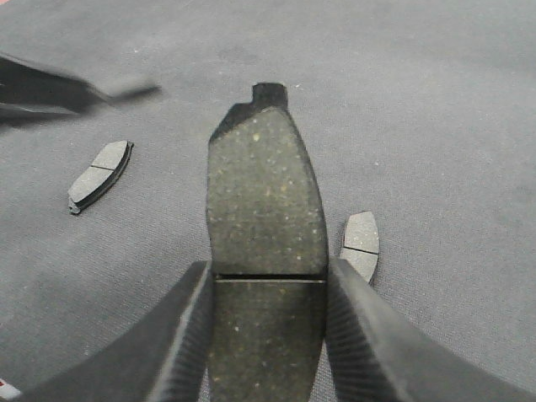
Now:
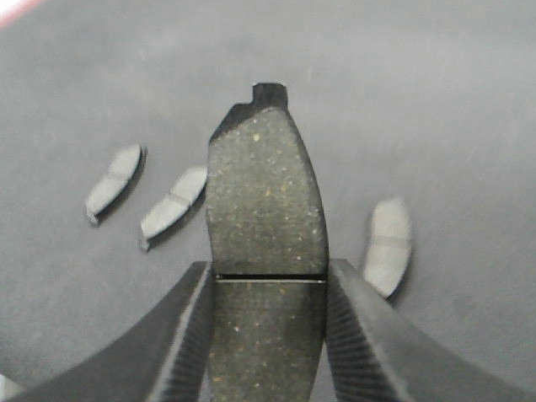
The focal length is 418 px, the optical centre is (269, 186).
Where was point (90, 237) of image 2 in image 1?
[70, 225]
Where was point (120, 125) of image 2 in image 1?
[109, 119]
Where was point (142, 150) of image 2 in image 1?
[129, 145]
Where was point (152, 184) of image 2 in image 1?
[136, 179]
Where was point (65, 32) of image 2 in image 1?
[59, 23]
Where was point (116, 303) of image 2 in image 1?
[92, 291]
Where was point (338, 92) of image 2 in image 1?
[324, 105]
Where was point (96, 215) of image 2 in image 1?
[78, 204]
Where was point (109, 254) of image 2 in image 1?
[87, 243]
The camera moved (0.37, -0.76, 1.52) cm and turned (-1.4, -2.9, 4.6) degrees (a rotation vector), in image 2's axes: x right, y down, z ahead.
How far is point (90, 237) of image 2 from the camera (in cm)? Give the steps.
In image 1: (70, 225)
Lens distortion: small
With the camera's turn undone = (70, 225) rotated by (1.4, 2.9, -4.6) degrees = (99, 229)
Parallax in x = 99 − 90 = 9 px, too small to triangulate
Estimated depth ≈ 44.1 cm
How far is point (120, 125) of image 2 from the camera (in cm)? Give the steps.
In image 1: (109, 119)
Lens distortion: small
With the camera's turn undone = (109, 119) rotated by (1.4, 2.9, -4.6) degrees = (127, 122)
Parallax in x = 127 − 120 = 7 px, too small to triangulate
Estimated depth ≈ 55.1 cm
